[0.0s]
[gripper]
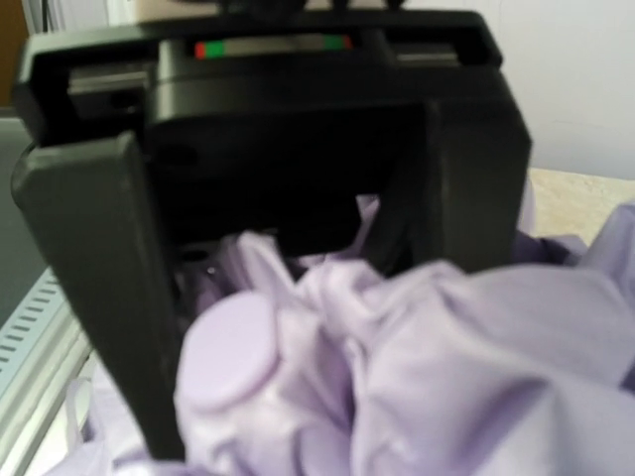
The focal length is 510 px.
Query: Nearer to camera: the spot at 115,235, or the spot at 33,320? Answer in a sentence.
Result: I'd say the spot at 115,235.
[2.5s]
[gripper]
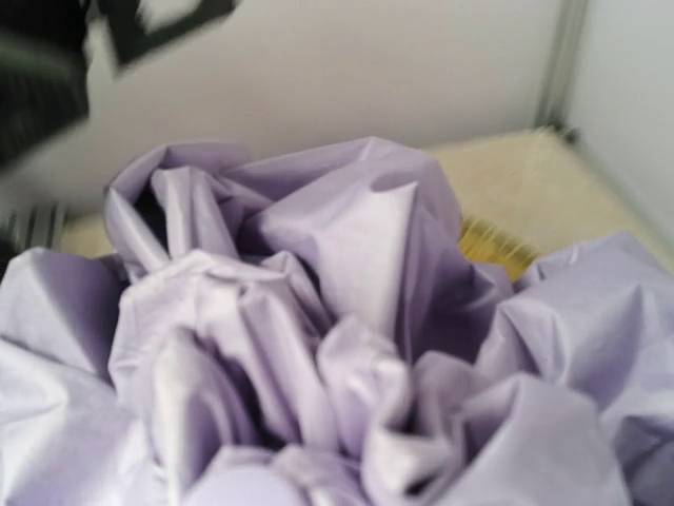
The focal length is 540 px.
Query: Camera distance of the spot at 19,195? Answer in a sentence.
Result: Its depth is about 0.631 metres.
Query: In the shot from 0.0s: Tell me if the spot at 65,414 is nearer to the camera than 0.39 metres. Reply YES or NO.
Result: YES.
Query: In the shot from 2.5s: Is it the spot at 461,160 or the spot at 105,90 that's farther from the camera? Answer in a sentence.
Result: The spot at 461,160 is the farther one.
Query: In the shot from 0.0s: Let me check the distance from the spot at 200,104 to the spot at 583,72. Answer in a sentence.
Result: I'd say 0.616 metres.
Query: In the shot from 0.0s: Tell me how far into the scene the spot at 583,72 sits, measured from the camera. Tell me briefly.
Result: Maybe 0.557 metres.
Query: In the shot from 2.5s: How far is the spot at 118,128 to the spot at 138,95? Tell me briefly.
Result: Around 0.049 metres, point to point.
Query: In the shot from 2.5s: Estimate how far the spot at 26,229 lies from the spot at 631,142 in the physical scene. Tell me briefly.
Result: About 0.792 metres, straight-line.
